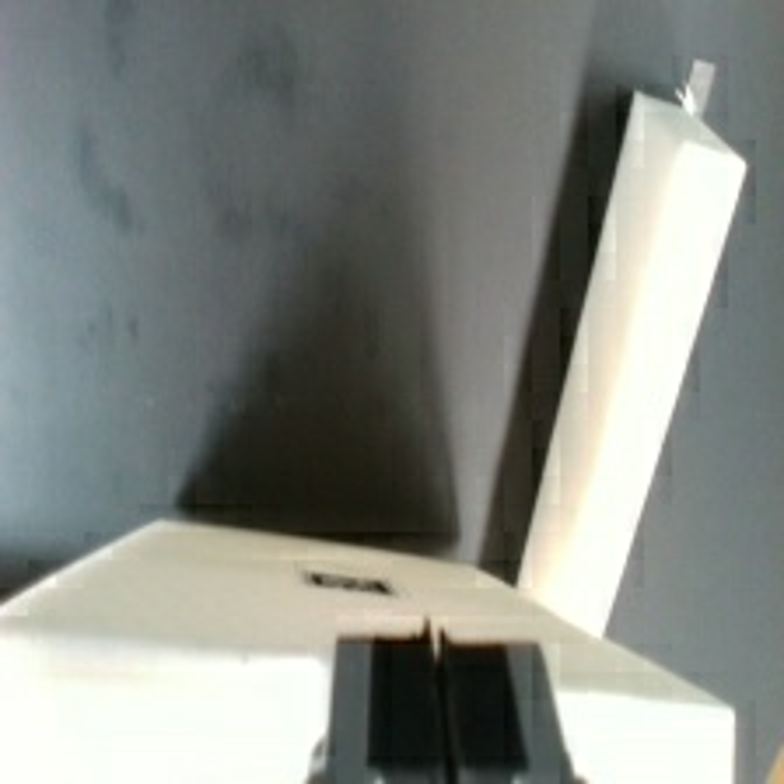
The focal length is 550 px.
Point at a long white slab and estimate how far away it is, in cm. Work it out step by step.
Position in the image: (631, 351)
Edges: (575, 354), (680, 379)
Apparent size = √((680 - 575)² + (379 - 354)²) = 108 px
Real size ≈ 3.5 cm
Distance from the camera = focal length × real size / apparent size = 550 × 3.5 / 108 = 17.8 cm
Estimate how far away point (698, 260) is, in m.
0.167
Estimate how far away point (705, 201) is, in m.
0.161
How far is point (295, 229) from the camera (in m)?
0.180
